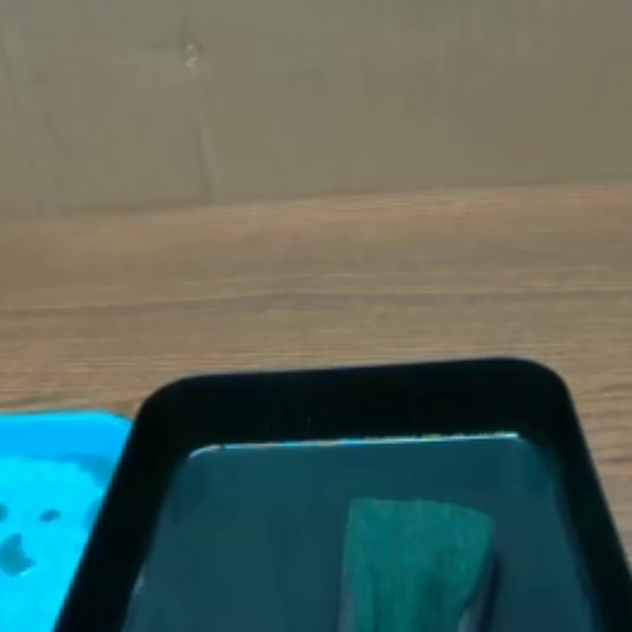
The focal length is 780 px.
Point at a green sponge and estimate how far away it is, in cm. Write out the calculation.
Position in the image: (418, 554)
Edges: (344, 576), (489, 589)
Size in the image = sqrt((489 - 344)^2 + (589 - 576)^2) = 146 px
Physical size ≈ 5.3 cm
Distance = focal length * physical size / size in the image = 780 * 5.3 / 146 = 28.3 cm
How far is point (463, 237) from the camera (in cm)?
55.7
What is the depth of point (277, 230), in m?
0.599
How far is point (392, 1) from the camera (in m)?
0.578
